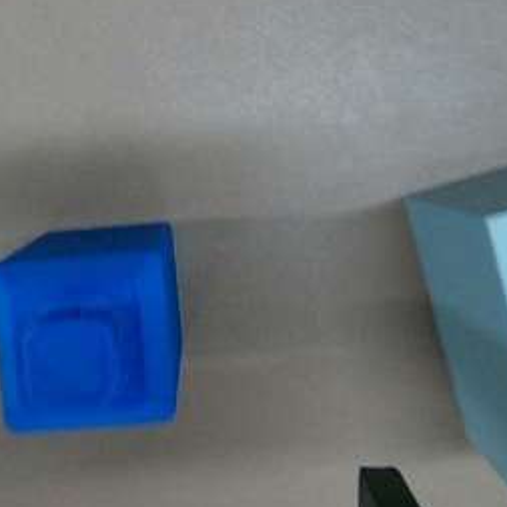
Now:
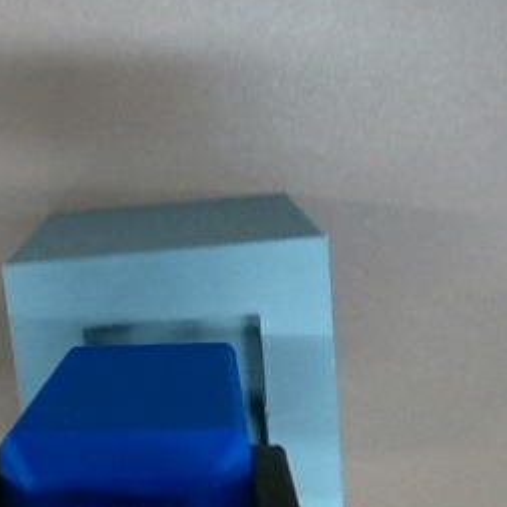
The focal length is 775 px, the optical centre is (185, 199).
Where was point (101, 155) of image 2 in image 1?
[452, 127]
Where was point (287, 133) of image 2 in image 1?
out of view
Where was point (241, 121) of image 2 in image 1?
out of view
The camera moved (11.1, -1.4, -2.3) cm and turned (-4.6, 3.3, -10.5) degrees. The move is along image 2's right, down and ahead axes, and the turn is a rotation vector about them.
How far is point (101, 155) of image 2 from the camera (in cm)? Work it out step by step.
Match in image 1: (452, 127)
Lens distortion: small
With the camera's turn undone = (452, 127) rotated by (4.6, -3.3, 10.5) degrees = (419, 111)
Disparity in x = 419 - 101 = 318 px
Pixels from centre = 419 - 185 = 234 px
Depth = (focal length * move right - pixels from centre * move ahead) / disparity = (775 * 11.1 - 234 * (-2.3)) / 318 = (8602.5 - (-538.2)) / 318 = 9140.7 / 318 = 28.7 cm
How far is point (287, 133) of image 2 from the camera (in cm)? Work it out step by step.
Match in image 1: out of view, so can't triangulate
Depth: about 28.6 cm
